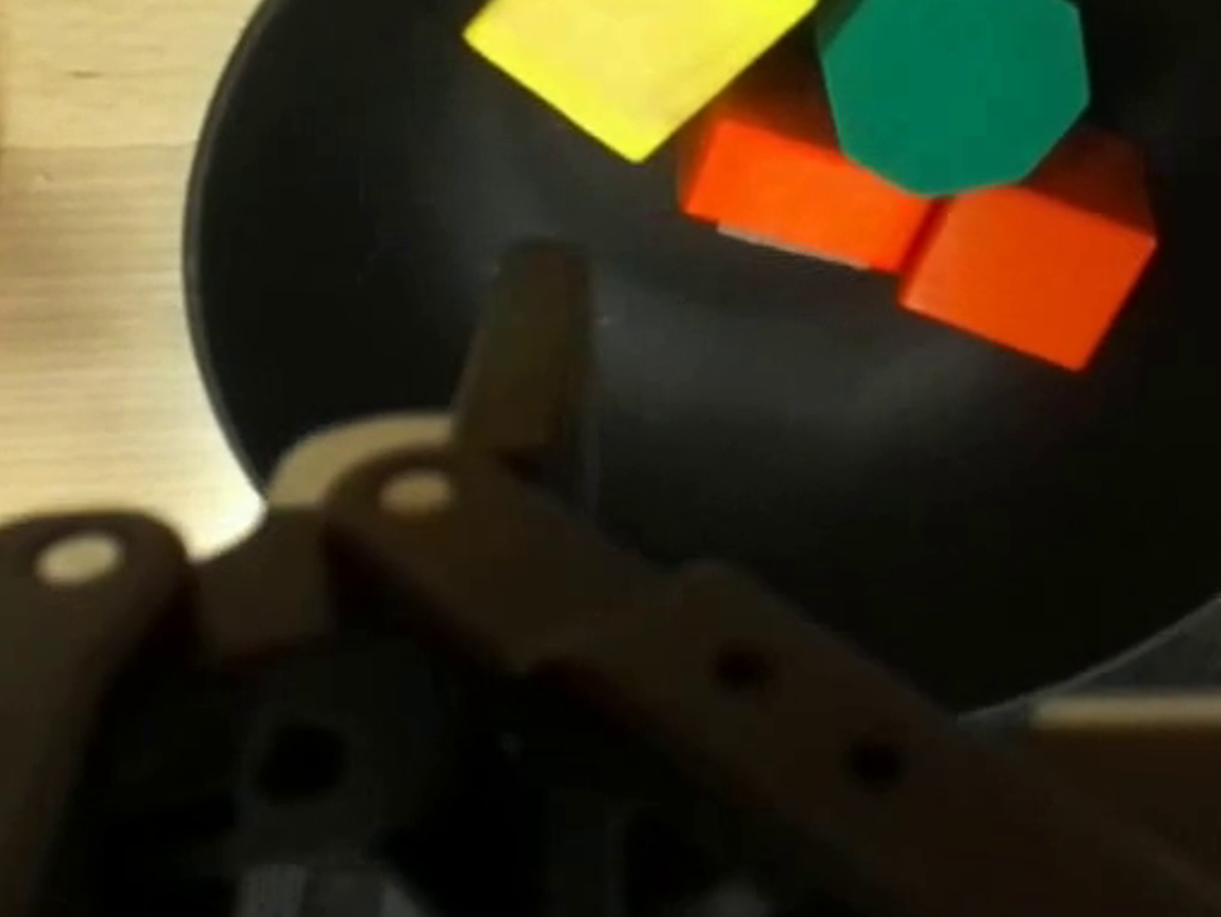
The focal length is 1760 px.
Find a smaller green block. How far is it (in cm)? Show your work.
Pixel: (949, 25)
Edge pixels: (819, 54), (1072, 0)
Size in pixels = sqrt((1072 - 819)**2 + (54 - 0)**2) = 259 px
Actual size ~ 3.6 cm
Distance = focal length * actual size / size in pixels = 1760 * 3.6 / 259 = 24.5 cm
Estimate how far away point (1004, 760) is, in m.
0.081
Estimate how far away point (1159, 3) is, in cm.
27.2
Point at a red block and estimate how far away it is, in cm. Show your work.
Pixel: (1035, 252)
Edge pixels: (991, 338), (1094, 133)
Size in pixels = sqrt((1094 - 991)**2 + (338 - 133)**2) = 229 px
Actual size ~ 3.7 cm
Distance = focal length * actual size / size in pixels = 1760 * 3.7 / 229 = 28.4 cm
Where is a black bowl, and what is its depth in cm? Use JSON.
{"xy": [992, 503], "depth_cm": 29.5}
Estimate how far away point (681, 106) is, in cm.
25.3
